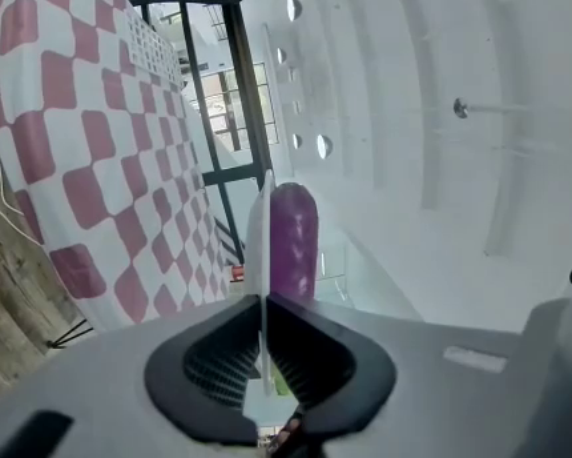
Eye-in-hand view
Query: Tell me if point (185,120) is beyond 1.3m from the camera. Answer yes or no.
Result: no
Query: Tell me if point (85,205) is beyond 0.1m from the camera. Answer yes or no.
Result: yes
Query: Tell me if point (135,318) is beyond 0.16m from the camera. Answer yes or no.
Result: yes
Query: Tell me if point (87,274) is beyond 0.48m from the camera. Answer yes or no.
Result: no
